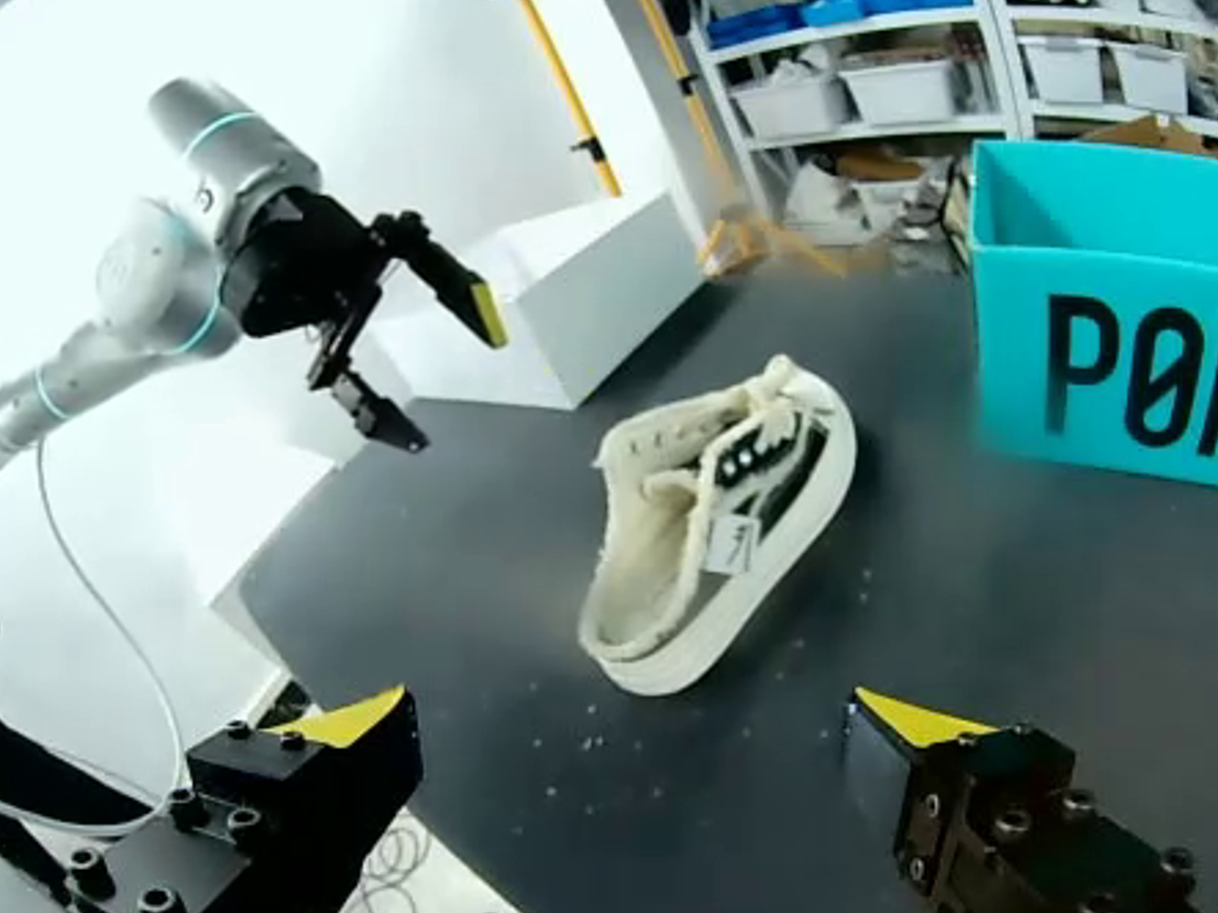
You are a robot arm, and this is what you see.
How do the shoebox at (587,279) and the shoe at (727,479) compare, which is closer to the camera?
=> shoe
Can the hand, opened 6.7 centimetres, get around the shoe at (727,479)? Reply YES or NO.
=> NO.
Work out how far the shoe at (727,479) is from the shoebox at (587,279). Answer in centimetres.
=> 36.4
